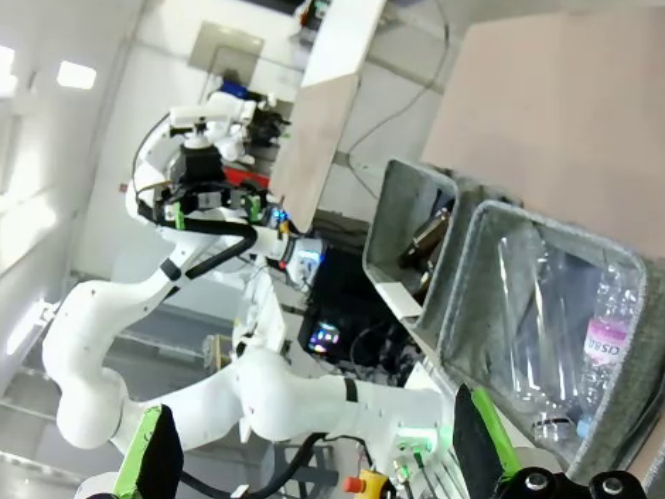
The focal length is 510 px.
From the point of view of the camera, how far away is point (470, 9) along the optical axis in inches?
113.11

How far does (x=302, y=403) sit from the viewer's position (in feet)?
2.944

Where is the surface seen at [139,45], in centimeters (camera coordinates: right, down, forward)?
(-213.4, -234.2, 525.7)

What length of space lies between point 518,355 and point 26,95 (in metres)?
3.572

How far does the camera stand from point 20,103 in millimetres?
2986

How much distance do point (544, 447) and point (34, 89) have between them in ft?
12.662

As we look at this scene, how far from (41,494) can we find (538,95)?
3.718 metres

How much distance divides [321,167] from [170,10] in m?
4.482

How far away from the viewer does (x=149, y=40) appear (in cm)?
527.3

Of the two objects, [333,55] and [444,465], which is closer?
[444,465]

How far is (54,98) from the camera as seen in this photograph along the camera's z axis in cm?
363.2

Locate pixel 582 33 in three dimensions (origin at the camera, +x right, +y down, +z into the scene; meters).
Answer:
(0.362, -0.316, 0.643)

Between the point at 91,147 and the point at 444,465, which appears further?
the point at 91,147

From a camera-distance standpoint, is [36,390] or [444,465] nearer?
[444,465]

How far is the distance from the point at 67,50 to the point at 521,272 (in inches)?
162.56

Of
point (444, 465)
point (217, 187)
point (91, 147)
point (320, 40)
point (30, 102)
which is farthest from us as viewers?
point (91, 147)

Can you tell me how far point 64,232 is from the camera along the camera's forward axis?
16.446ft

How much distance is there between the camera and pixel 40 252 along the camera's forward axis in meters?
4.384

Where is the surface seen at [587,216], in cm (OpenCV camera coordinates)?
(30.7, -4.3, 57.0)

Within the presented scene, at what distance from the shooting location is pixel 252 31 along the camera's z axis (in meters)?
5.563

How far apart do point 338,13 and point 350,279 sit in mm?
1376

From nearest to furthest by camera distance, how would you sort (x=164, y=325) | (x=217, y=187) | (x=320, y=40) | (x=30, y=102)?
(x=217, y=187) < (x=320, y=40) < (x=30, y=102) < (x=164, y=325)

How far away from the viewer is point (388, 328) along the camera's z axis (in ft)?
8.148
